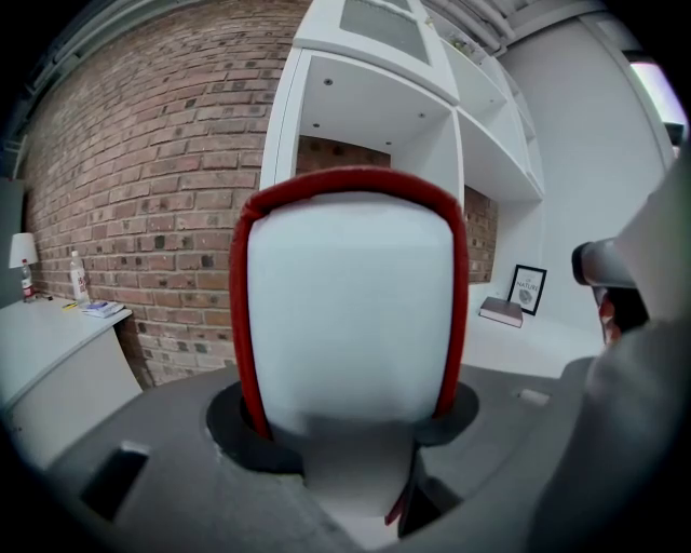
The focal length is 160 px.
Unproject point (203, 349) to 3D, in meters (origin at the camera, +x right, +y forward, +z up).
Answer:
(-0.490, 0.424, -0.260)

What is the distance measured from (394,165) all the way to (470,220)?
0.541 metres

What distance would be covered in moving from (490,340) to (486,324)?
111 mm

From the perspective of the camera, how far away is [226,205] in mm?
378

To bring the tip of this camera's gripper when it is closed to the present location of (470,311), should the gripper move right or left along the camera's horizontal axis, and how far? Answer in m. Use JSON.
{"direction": "right", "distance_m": 0.468}

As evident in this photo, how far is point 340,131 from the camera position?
0.312 meters

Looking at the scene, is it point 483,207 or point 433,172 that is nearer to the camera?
point 433,172

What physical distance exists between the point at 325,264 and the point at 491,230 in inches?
44.05

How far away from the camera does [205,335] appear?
0.422m

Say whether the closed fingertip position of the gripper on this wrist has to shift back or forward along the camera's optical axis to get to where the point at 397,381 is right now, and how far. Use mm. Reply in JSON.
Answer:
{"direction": "back", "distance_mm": 68}

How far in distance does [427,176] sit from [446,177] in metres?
0.053

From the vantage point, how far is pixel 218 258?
40.1 centimetres

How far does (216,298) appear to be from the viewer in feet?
1.369

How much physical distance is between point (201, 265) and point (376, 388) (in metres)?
0.558

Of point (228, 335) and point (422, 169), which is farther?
point (228, 335)

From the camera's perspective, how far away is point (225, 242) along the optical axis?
0.399 m

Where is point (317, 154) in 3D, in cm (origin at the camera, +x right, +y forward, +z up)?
(-8.3, 41.7, 35.3)

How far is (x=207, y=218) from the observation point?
368mm

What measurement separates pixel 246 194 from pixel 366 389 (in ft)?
1.701

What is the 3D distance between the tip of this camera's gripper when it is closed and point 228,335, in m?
0.538

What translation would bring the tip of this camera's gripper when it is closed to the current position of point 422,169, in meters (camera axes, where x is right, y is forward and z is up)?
(0.154, 0.182, 0.275)

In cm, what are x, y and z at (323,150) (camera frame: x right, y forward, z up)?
(-6.8, 41.8, 37.0)

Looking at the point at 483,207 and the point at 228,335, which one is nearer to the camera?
the point at 228,335

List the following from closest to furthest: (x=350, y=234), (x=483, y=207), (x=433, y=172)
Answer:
(x=350, y=234) → (x=433, y=172) → (x=483, y=207)

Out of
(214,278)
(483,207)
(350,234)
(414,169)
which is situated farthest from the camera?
(483,207)

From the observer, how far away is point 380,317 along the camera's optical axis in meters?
0.039

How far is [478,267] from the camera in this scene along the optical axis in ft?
2.439
